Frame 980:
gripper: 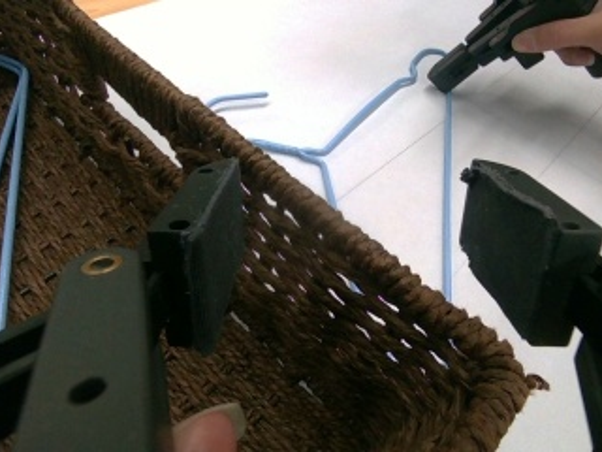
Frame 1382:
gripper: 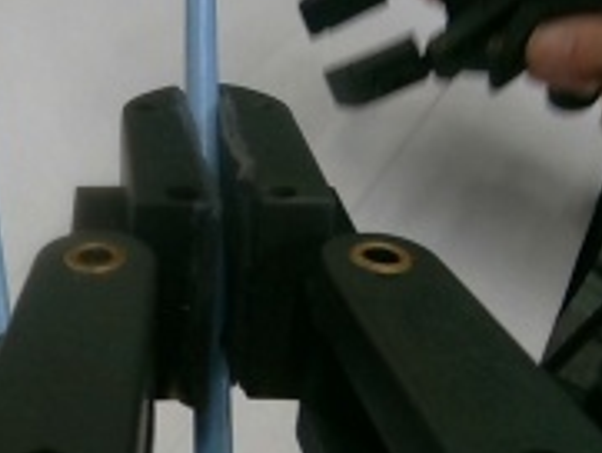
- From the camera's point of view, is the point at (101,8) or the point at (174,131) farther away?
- the point at (101,8)
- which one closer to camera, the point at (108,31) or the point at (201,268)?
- the point at (201,268)
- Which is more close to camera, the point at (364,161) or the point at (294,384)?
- the point at (294,384)
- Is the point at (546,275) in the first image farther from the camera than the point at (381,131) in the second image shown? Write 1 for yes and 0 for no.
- 0
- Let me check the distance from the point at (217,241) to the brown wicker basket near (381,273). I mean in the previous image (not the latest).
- 0.051 m
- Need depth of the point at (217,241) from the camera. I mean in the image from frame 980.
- 0.091 m
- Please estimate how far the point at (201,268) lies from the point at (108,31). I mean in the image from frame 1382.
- 0.322 m
